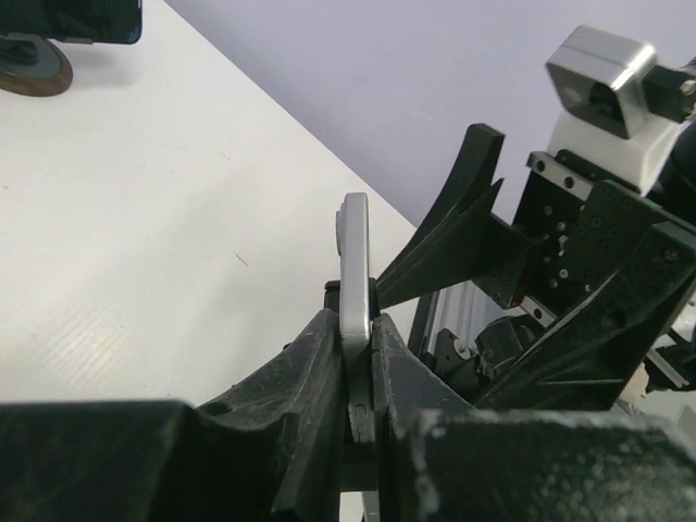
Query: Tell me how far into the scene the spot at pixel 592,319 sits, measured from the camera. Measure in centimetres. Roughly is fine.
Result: 20 cm
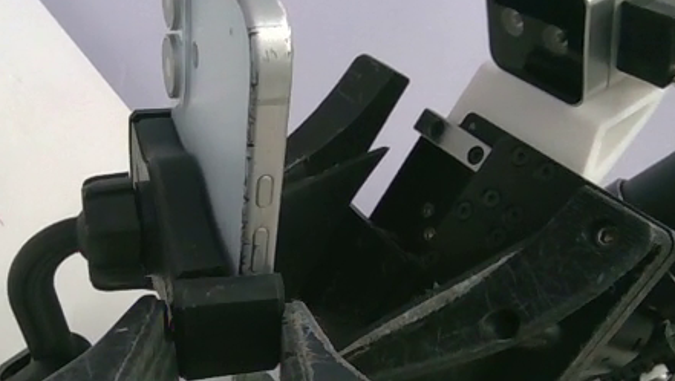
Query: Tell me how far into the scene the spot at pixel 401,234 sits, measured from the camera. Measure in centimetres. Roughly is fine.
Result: 24 cm
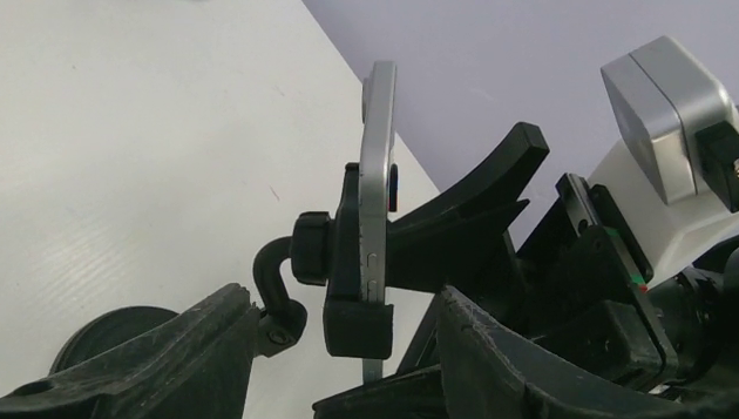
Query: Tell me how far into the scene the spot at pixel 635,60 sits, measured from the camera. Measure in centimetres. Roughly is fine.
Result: 17 cm
